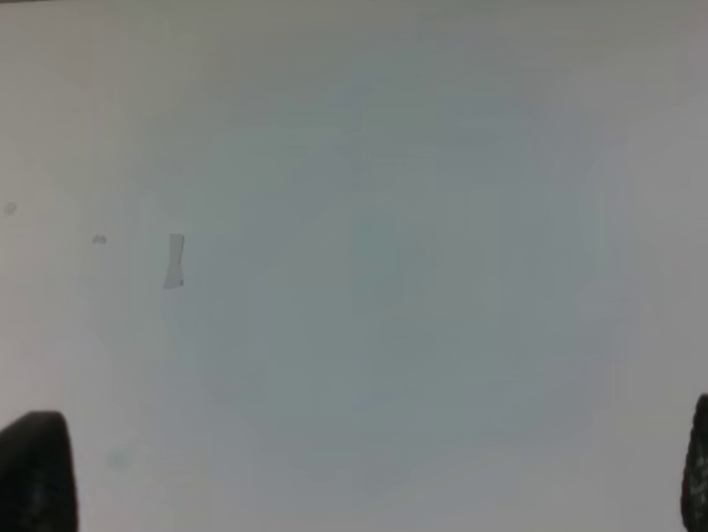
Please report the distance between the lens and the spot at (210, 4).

0.661 metres

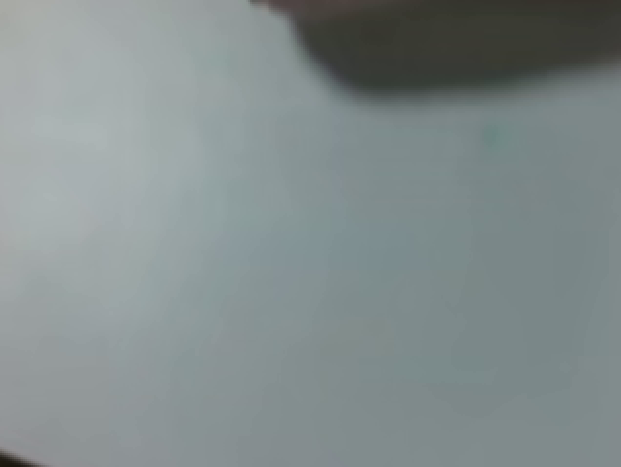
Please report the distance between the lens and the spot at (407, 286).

0.419 metres

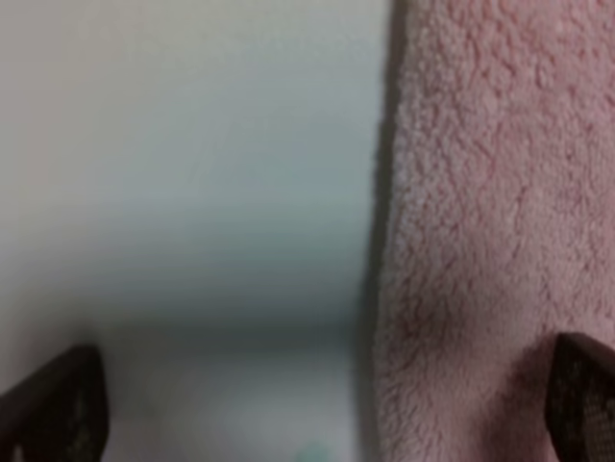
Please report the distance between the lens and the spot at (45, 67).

0.096 metres

